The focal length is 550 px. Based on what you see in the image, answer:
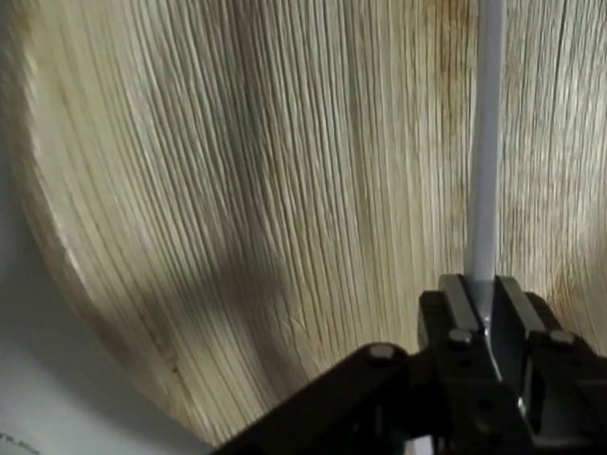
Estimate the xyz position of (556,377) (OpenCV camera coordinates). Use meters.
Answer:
(0.053, 0.031, 0.108)

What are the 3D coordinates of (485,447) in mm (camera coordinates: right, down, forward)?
(28, 34, 81)

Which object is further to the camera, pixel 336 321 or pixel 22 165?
pixel 336 321

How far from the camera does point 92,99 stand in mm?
155

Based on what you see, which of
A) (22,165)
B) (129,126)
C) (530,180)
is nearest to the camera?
(22,165)

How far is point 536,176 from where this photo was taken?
0.216m

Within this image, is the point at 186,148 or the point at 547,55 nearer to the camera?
the point at 186,148

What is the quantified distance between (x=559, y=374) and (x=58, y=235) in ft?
0.412

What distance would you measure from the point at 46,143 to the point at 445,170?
0.130 m

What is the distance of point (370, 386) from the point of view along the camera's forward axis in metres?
0.108

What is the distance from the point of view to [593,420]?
0.088 meters

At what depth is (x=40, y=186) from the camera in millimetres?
146

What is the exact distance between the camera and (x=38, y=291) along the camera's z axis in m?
0.171

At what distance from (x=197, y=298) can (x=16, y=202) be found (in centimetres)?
5.7

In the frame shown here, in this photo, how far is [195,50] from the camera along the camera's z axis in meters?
0.169

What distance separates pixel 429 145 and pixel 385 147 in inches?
0.71

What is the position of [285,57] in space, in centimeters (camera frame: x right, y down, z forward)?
(-0.5, -5.4, 17.8)

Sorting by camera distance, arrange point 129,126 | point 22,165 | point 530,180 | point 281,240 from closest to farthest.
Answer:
1. point 22,165
2. point 129,126
3. point 281,240
4. point 530,180

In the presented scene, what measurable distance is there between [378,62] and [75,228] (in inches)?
4.23

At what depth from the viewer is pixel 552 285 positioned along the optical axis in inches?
8.84

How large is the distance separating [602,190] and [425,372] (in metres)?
0.152

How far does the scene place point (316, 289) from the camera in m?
0.196

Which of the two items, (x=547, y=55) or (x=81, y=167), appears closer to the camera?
(x=81, y=167)
